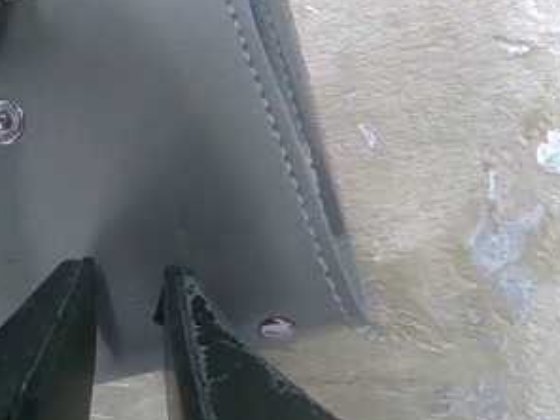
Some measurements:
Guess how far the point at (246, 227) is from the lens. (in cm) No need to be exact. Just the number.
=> 15
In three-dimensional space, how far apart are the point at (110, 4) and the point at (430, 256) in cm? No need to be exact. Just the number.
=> 7
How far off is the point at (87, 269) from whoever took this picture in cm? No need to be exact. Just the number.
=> 14
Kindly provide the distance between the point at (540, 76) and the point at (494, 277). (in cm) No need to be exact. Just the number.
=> 4
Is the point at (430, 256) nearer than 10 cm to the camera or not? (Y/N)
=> N
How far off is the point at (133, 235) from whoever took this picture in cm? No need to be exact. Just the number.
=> 15
